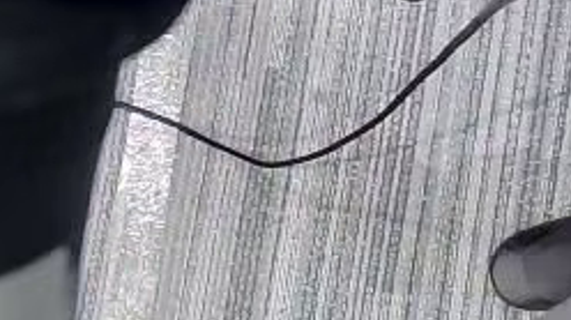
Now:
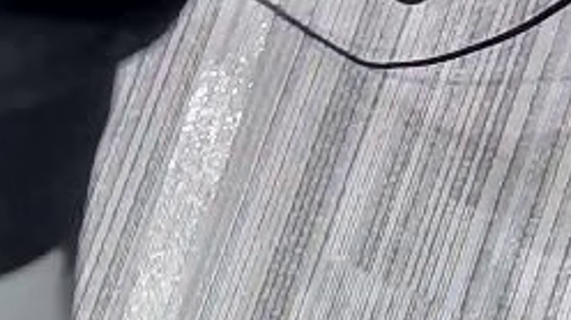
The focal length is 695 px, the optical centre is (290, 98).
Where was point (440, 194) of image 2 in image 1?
[358, 284]
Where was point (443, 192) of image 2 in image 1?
[360, 281]
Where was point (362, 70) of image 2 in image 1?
[267, 172]
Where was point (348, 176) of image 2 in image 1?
[271, 279]
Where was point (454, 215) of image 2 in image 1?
[373, 303]
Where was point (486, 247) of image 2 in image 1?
out of view
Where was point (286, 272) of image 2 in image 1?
out of view
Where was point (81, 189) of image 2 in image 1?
on the gripper
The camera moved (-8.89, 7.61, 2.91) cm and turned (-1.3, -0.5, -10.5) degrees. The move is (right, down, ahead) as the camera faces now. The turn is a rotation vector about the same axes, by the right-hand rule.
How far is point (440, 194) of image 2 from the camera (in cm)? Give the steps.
In image 1: (358, 284)
Lens distortion: small
Corrected for the turn = (358, 284) rotated by (1.3, 0.5, 10.5) degrees = (330, 277)
Disparity in x = 330 - 440 = -110 px
Pixels from centre = 330 - 290 = 40 px
Depth = (focal length * move right - pixels from centre * move ahead) / disparity = (695 * (-8.89) - 40 * 2.91) / (-110) = (-6178.55 - 116.4) / (-110) = -6294.95 / (-110) = 57.2 cm
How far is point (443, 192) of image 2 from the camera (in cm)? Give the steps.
In image 1: (360, 281)
Lens distortion: small
Corrected for the turn = (360, 281) rotated by (1.3, 0.5, 10.5) degrees = (333, 275)
Disparity in x = 333 - 443 = -110 px
Pixels from centre = 333 - 290 = 43 px
Depth = (focal length * move right - pixels from centre * move ahead) / disparity = (695 * (-8.89) - 43 * 2.91) / (-110) = (-6178.55 - 125.13) / (-110) = -6303.68 / (-110) = 57.3 cm
